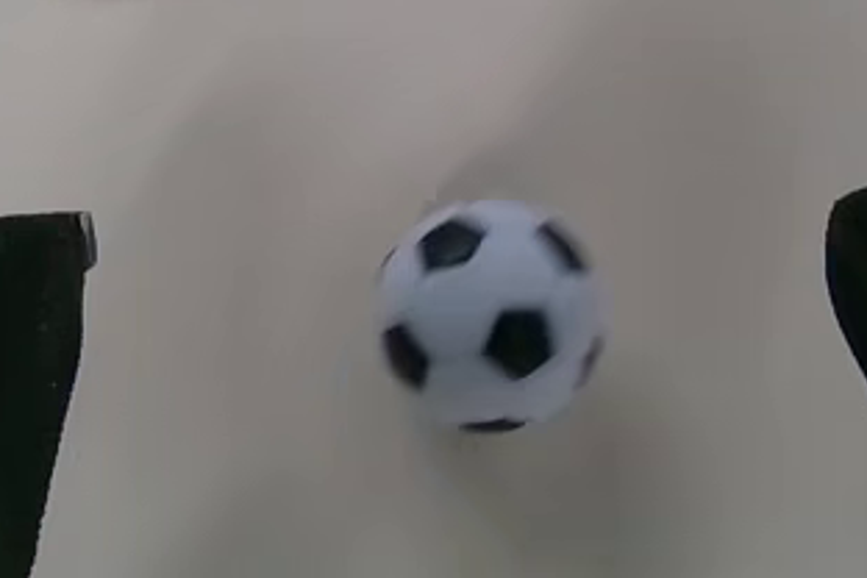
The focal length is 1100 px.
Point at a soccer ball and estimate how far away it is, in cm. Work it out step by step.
Pixel: (487, 307)
Edge pixels: (474, 205), (506, 430)
Size in pixels = sqrt((506 - 474)^2 + (430 - 205)^2) = 227 px
Physical size ≈ 2.3 cm
Depth = focal length * physical size / size in pixels = 1100 * 2.3 / 227 = 11.1 cm
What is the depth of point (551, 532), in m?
0.11
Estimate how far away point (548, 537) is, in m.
0.11
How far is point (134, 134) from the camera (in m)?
0.14
